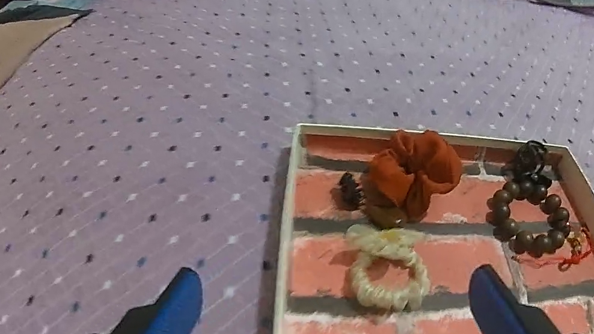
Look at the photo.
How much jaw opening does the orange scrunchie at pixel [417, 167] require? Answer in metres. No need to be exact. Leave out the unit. 0.07
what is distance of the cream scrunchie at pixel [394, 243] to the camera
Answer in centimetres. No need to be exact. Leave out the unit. 29
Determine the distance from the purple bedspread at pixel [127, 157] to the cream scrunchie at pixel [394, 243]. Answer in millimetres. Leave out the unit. 299
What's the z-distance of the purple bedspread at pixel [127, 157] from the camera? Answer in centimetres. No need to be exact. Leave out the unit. 37
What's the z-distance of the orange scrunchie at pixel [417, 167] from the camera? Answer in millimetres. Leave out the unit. 331
